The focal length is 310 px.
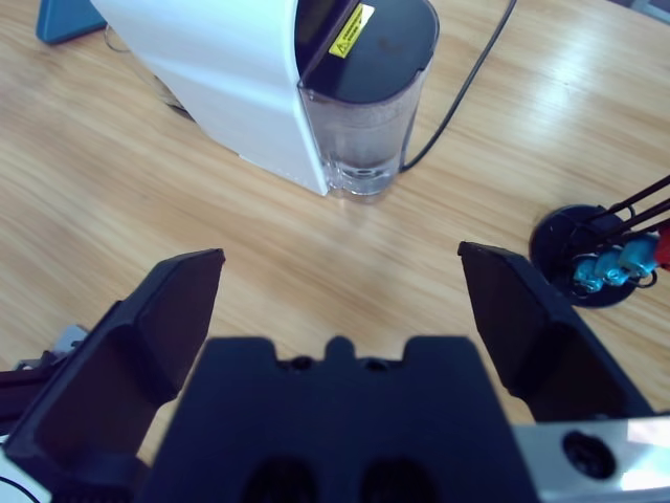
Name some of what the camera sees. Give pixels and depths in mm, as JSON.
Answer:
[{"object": "capsule rack", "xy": [597, 257], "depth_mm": 277}]

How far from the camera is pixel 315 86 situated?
205 mm

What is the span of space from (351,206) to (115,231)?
0.963 ft

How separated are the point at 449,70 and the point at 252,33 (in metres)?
0.294

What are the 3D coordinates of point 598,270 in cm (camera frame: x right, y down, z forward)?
(22.2, 0.5, 26.8)

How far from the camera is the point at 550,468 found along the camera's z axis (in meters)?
0.043

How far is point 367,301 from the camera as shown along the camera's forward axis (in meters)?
0.339

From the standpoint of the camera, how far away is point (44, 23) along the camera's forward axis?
1.556 feet

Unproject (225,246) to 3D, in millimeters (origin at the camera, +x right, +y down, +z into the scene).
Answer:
(-138, -22, 366)

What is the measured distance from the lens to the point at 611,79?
0.368 m

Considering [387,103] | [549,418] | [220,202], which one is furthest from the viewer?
[220,202]

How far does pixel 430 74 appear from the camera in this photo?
15.36 inches

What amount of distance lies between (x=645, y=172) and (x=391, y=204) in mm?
288

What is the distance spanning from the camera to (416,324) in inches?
12.97

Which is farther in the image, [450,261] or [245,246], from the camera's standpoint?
[245,246]

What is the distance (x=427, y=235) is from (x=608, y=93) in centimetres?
28.4

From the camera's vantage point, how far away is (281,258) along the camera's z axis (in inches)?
14.08

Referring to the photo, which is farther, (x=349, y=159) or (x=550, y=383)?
(x=349, y=159)
